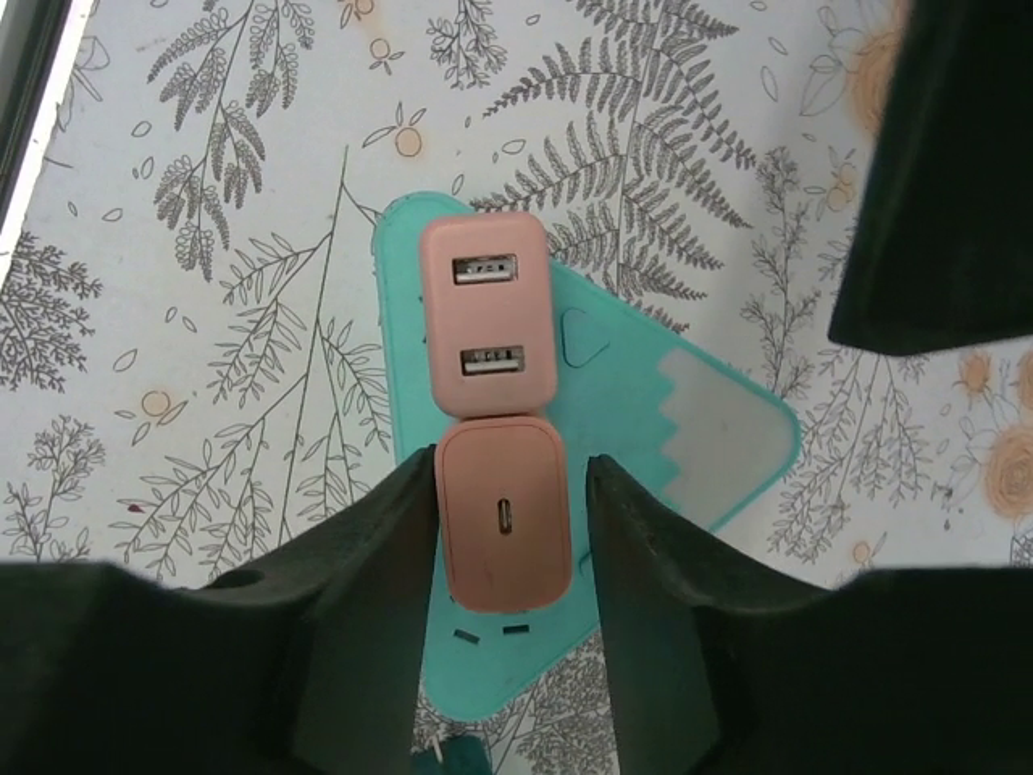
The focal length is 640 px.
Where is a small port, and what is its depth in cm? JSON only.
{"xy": [486, 267], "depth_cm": 12.5}
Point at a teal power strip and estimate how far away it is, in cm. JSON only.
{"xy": [701, 435], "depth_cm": 18.2}
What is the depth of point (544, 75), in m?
0.204
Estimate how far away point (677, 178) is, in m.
0.220
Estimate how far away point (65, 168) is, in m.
0.170
